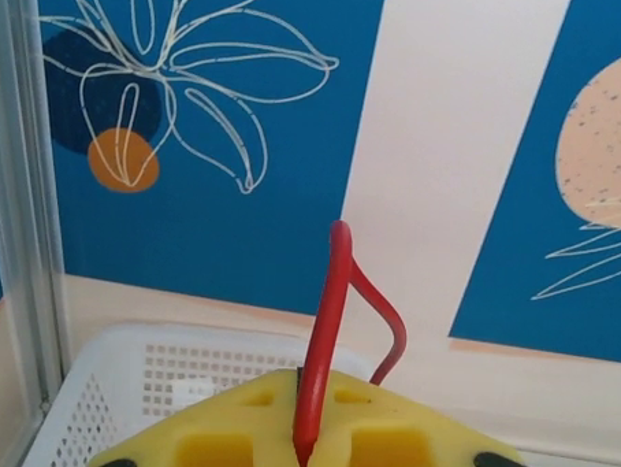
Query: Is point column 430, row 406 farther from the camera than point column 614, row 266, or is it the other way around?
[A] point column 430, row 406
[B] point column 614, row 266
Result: A
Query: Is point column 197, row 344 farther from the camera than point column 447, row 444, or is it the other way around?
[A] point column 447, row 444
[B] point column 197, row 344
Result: B
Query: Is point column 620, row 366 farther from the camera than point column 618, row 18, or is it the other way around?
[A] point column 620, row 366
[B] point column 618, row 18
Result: A
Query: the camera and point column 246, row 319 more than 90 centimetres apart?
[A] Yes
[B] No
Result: B
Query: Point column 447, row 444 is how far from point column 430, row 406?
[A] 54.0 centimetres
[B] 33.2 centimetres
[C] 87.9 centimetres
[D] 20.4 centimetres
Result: A
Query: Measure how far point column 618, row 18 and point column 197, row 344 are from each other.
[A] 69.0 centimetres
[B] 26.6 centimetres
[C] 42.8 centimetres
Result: C
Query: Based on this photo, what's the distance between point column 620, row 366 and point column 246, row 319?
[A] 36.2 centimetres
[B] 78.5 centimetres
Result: A
